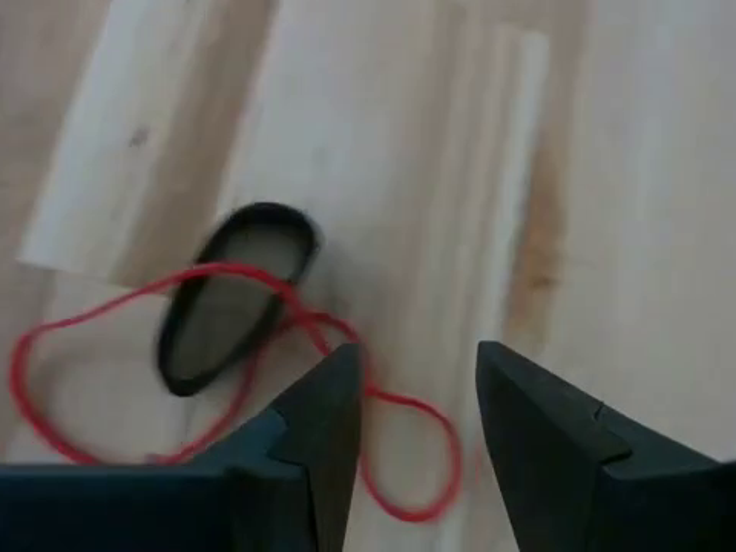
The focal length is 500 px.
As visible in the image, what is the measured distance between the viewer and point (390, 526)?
0.449ft

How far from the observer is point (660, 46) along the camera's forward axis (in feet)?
0.57

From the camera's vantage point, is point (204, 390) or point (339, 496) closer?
point (339, 496)

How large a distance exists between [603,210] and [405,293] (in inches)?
2.91

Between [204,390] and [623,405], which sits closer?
[204,390]

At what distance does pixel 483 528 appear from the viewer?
5.57 inches

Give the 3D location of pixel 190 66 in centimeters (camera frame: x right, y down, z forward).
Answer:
(-5.1, -6.0, 14.4)

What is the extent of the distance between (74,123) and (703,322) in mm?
203

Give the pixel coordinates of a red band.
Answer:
(244, 390)

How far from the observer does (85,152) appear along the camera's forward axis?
0.14 m

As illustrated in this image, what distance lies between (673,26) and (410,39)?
102mm

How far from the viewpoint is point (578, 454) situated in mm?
62

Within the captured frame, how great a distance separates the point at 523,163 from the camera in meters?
0.16

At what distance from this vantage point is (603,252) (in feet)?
0.53

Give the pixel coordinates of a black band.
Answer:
[227, 299]

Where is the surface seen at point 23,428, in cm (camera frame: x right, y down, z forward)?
(-8.6, 3.8, 12.4)

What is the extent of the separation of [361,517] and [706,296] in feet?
0.44

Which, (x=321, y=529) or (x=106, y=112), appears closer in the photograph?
(x=321, y=529)

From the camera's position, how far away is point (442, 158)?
15.4cm
